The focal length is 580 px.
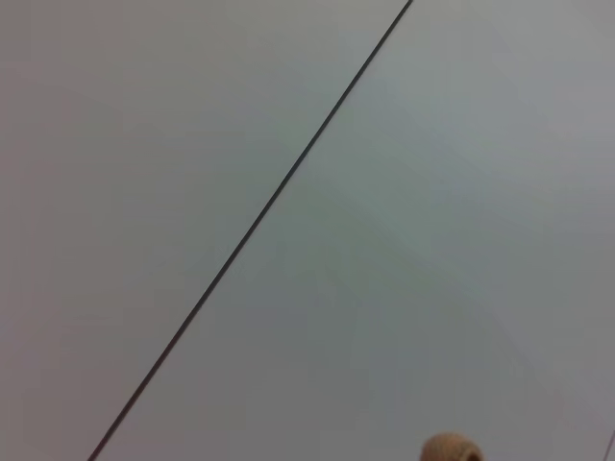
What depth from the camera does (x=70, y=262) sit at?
328 millimetres

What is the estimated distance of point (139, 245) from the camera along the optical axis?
344mm

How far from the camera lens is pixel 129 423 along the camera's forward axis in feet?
1.060

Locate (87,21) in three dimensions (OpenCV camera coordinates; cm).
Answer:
(-12.9, -12.9, 35.9)

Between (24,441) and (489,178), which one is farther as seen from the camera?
(489,178)

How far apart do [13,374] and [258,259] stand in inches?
5.84

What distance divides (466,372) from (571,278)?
0.434 feet

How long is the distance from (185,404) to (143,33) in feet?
0.753

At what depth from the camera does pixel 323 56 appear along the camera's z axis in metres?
0.417

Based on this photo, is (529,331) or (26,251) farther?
(529,331)

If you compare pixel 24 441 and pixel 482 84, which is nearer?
pixel 24 441

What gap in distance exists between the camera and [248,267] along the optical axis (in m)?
0.367

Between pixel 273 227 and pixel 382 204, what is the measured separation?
0.281ft

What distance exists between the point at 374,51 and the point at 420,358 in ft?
0.737

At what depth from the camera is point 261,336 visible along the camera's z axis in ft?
1.190

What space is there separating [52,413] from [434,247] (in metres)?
0.269

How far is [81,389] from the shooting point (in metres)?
0.318

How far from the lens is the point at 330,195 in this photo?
0.398 m

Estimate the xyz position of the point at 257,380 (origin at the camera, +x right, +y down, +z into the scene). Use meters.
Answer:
(-0.027, 0.090, 0.357)

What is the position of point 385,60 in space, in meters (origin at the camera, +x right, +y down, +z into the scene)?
(0.063, -0.128, 0.435)

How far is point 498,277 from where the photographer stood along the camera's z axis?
1.471 ft
